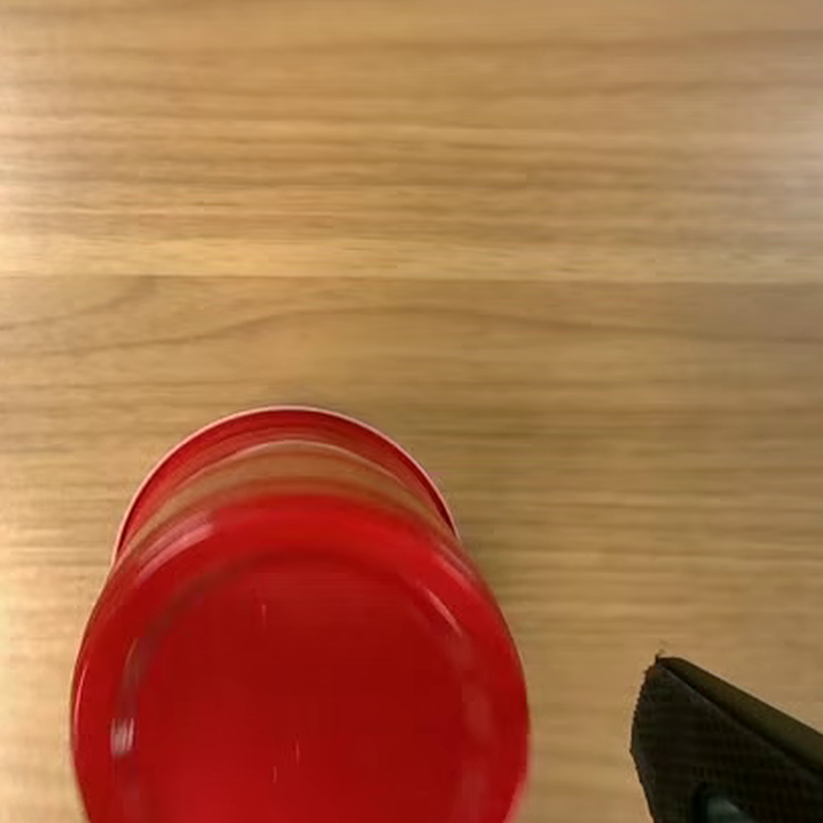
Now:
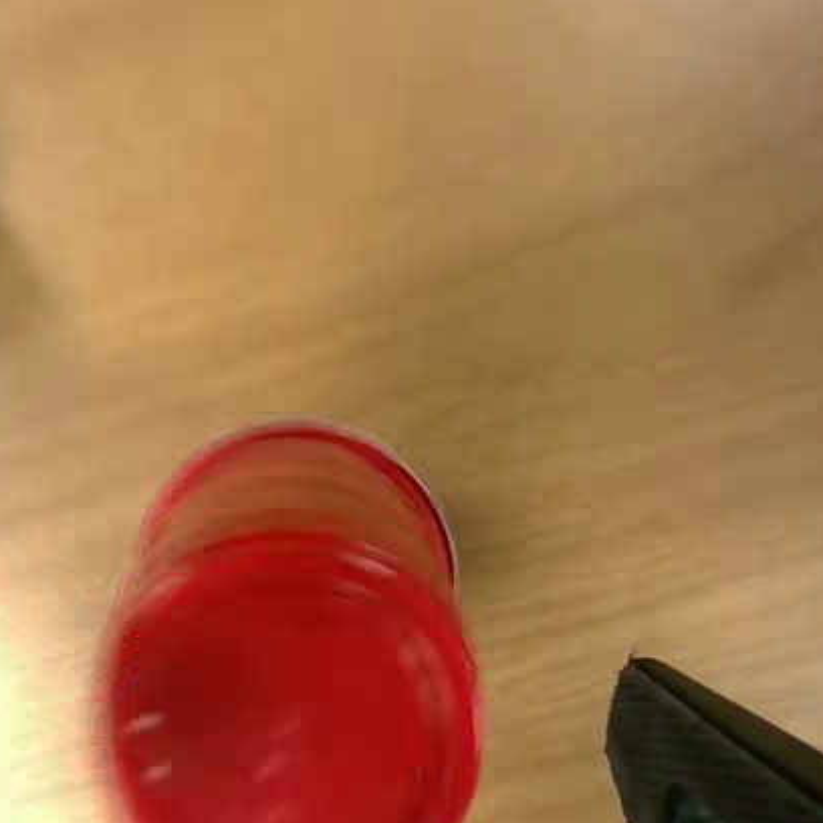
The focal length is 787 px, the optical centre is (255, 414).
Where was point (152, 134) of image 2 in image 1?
[660, 559]
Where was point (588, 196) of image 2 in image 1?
out of view
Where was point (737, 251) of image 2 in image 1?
out of view
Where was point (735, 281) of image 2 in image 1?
out of view
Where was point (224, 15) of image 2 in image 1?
[781, 464]
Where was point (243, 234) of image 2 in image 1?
hidden
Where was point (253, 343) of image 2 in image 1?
hidden
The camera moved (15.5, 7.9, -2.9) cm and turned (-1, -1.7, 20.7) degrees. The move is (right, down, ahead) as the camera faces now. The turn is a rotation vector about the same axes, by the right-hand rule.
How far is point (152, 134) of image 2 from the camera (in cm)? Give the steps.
Same point in image 1: (660, 559)
Lens distortion: small
With the camera's turn undone = (660, 559) rotated by (1, 1.7, -20.7) degrees = (712, 389)
Shift in x = 712 − 152 = 560 px
Pixels from centre = 712 − 255 = 457 px
Depth = (focal length × move right − pixels from centre × move ahead) ÷ shift = (787 × 15.5 − 457 × (-2.9)) ÷ 560 = (12198.5 − (-1325.3)) ÷ 560 = 13523.8 ÷ 560 = 24.1 cm
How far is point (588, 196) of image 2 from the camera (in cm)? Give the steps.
Same point in image 1: out of view, so can't triangulate
Depth ≈ 23.1 cm
